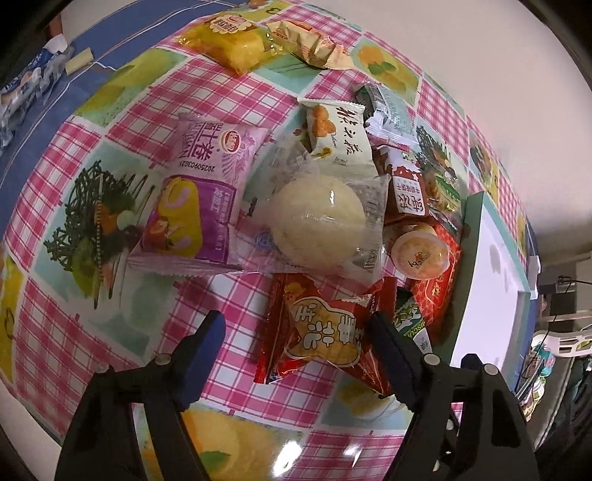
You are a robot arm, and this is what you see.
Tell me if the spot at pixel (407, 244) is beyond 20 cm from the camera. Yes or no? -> no
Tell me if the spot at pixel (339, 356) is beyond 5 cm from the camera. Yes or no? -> yes
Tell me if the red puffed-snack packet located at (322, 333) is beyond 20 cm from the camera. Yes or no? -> no
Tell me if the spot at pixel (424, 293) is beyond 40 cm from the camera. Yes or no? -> no
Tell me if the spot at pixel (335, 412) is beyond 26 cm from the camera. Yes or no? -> no
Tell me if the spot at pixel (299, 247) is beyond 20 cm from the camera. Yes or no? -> no
